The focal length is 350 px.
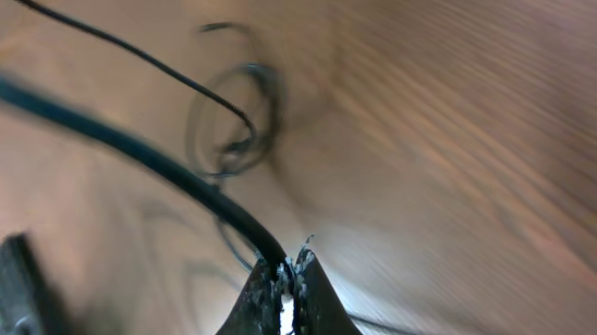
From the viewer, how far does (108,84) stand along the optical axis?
1.571 feet

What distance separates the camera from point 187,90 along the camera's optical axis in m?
0.42

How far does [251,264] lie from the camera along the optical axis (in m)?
0.33

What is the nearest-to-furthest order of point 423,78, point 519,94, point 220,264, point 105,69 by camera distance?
point 519,94
point 423,78
point 220,264
point 105,69

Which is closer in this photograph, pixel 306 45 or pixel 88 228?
pixel 306 45

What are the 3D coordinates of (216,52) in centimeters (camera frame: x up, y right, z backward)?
(13.8, -9.9, -41.5)

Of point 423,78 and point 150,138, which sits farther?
point 150,138

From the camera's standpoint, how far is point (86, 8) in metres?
0.55

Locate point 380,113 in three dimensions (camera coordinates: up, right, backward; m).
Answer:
(0.049, 0.074, -0.321)

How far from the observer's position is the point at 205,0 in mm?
445

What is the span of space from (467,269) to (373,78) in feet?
0.59

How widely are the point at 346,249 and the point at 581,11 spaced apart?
0.26 meters

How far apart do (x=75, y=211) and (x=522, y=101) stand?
502 mm

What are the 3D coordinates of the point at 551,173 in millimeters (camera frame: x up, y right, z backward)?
(-4, 182, -262)

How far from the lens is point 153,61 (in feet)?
1.49

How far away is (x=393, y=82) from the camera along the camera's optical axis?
0.32 metres

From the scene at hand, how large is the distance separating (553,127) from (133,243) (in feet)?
1.36

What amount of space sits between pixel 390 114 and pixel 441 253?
0.12 metres

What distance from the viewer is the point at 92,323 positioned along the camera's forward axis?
0.39 m

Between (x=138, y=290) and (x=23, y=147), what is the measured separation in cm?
33.7

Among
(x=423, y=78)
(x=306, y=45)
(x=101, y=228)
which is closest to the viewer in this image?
(x=423, y=78)

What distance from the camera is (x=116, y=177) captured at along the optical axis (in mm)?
429

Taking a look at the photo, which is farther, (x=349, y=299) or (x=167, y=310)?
(x=167, y=310)
